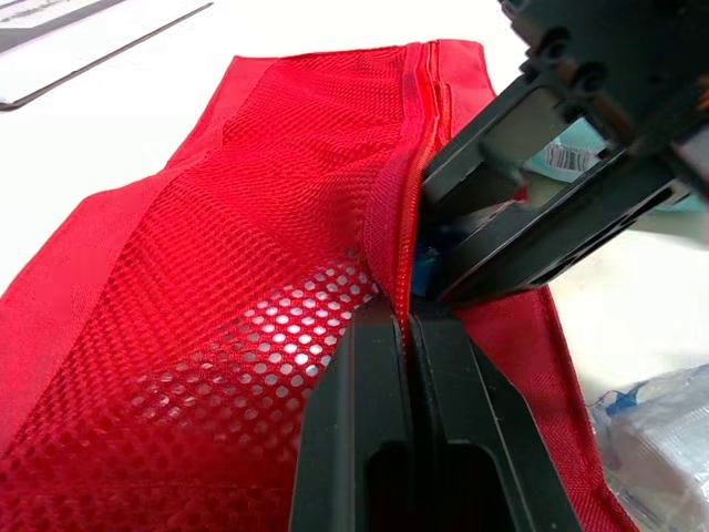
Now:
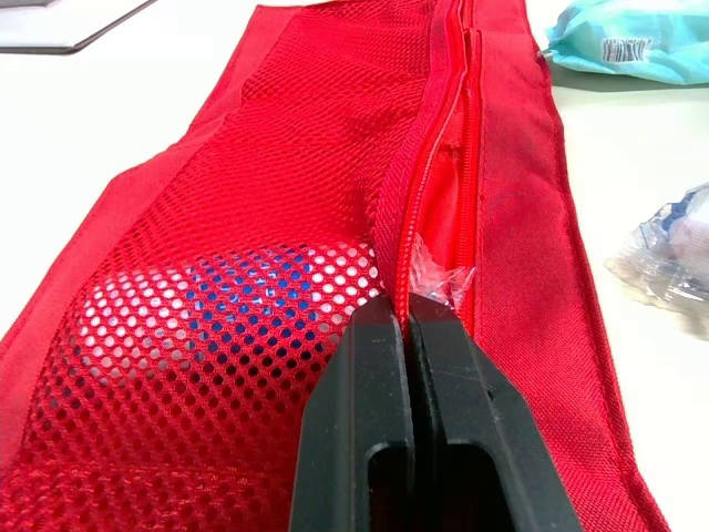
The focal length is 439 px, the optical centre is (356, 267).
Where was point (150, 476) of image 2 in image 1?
moved
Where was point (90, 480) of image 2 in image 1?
moved
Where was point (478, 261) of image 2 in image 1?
hidden
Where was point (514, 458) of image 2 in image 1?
on the gripper
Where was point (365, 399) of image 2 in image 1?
on the gripper
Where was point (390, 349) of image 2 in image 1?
on the gripper
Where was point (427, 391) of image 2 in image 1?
on the gripper
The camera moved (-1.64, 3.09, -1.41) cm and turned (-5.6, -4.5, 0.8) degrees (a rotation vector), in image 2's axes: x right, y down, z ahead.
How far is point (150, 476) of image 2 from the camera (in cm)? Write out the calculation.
In image 1: it moved, so can't triangulate
Depth by eye ≈ 9.0 cm
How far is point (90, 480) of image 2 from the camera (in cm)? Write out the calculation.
In image 1: it moved, so can't triangulate
Depth by eye ≈ 9.2 cm
